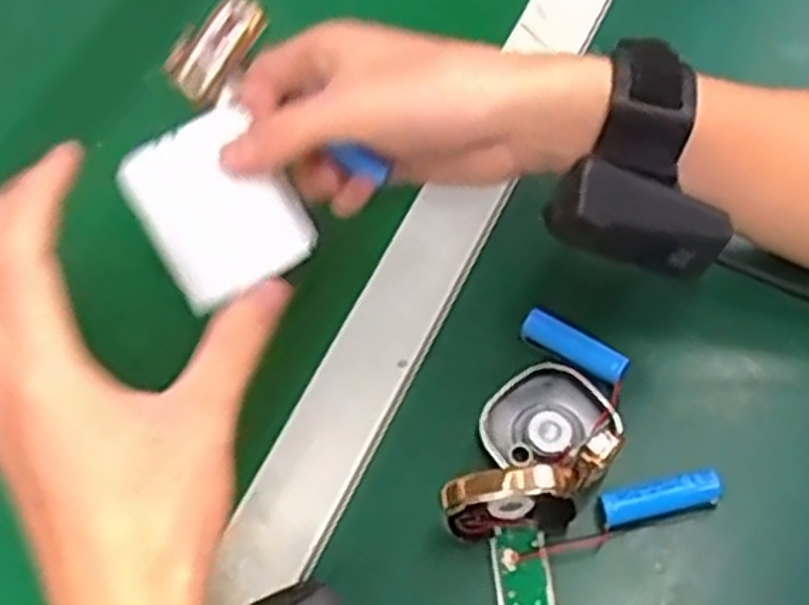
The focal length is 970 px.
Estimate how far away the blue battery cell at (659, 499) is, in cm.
40.4
